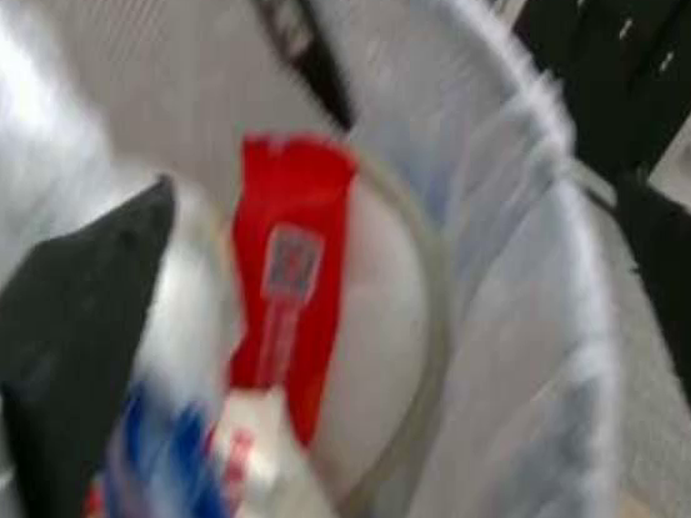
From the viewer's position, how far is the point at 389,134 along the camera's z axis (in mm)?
221

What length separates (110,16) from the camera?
211 millimetres

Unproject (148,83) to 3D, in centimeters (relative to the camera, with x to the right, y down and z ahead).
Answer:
(-7.4, -4.9, 22.3)

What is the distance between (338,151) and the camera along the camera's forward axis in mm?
217

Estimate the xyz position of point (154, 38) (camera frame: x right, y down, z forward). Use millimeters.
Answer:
(-70, -61, 218)

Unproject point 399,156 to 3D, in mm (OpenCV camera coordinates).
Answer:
(19, -28, 221)

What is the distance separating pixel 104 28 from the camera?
211 millimetres

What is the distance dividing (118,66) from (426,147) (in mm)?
113

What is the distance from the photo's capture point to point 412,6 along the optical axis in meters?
0.20

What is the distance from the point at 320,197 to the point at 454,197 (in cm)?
4.6

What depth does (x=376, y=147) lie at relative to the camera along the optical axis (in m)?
0.23

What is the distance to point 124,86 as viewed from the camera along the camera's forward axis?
221mm

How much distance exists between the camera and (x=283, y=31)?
21.3cm

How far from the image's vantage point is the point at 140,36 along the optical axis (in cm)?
21.6
